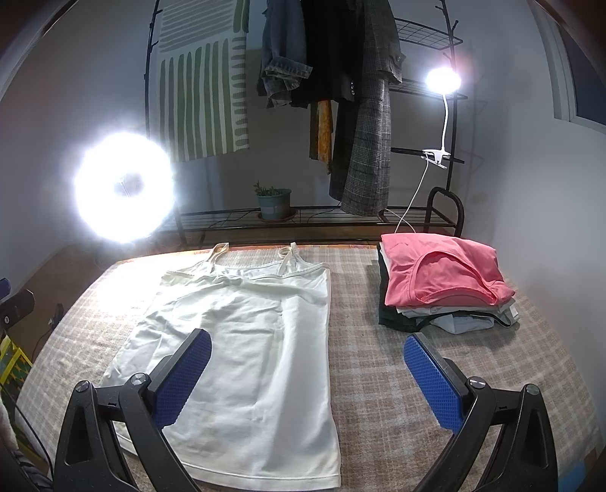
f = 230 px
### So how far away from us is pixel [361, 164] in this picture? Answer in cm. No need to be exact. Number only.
69

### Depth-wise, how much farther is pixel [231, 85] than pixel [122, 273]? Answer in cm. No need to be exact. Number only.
18

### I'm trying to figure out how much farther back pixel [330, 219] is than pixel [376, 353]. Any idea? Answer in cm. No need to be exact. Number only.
76

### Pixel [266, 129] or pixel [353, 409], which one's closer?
pixel [353, 409]

